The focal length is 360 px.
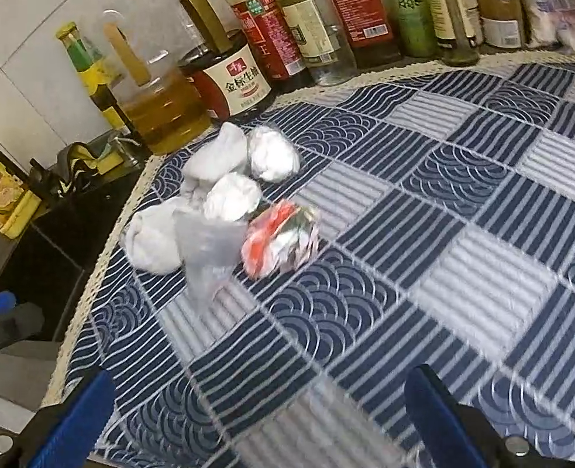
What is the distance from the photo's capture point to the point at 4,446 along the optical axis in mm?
54

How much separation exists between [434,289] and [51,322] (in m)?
0.781

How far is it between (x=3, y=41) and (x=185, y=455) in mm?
773

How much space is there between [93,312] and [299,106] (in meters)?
0.352

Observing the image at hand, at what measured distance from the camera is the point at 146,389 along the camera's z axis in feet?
0.809

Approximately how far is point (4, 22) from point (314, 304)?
74.1cm

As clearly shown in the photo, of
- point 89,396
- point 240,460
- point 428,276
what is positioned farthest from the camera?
point 428,276

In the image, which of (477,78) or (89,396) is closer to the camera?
(89,396)

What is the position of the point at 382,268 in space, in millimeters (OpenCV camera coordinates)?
(66, 23, 243)

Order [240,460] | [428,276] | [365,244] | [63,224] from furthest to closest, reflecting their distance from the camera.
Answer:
1. [63,224]
2. [365,244]
3. [428,276]
4. [240,460]

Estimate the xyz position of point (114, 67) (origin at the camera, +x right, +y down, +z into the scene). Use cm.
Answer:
(-27.4, -28.2, 49.6)

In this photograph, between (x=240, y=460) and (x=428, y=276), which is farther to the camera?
(x=428, y=276)

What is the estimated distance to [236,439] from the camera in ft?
0.641

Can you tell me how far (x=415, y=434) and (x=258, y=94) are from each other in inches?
16.90

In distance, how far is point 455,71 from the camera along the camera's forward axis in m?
0.372

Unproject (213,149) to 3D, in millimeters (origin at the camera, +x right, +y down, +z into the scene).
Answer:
(-66, -78, 317)

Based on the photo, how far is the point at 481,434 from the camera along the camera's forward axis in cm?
7.0

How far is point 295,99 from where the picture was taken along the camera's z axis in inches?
18.24

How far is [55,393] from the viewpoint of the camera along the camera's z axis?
279 mm

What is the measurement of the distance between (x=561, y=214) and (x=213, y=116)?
432 mm

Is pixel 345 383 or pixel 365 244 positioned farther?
pixel 365 244

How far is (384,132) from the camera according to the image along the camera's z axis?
343 mm

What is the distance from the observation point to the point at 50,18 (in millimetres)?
445
